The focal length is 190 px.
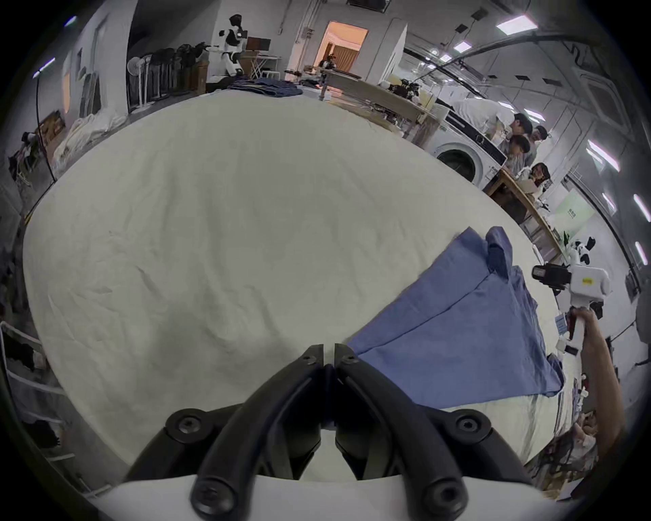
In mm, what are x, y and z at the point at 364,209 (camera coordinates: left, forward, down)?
(-56, 274, -76)

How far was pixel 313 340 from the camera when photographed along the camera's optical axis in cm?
15.8

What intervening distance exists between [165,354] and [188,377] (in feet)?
0.087

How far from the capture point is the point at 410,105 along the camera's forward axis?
3.118 feet

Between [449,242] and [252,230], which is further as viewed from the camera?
[449,242]

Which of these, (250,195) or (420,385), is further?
(250,195)

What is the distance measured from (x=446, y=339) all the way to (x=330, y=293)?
156 mm

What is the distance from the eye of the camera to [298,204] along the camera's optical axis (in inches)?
9.36

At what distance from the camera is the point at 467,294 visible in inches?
9.75

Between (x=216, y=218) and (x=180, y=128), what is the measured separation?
32.2 cm

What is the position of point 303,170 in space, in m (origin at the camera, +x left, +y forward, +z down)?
(0.036, 0.283, -0.143)

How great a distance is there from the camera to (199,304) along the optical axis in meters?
0.141

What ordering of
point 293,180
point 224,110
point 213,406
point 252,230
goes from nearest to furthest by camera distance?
point 213,406 → point 252,230 → point 293,180 → point 224,110

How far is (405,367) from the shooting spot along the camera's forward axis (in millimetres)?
164

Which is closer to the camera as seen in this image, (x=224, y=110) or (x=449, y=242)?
(x=449, y=242)

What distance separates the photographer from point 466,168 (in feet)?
3.607

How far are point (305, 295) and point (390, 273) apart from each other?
108 mm

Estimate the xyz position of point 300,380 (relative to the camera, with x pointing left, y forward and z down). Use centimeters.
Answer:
(1.1, 7.5, 5.3)

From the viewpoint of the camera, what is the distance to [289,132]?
35.6cm

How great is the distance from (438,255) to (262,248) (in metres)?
0.257

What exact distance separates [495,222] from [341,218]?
683mm

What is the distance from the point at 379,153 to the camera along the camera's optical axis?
0.441m

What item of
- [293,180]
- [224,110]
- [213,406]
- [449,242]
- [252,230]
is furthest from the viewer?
[224,110]
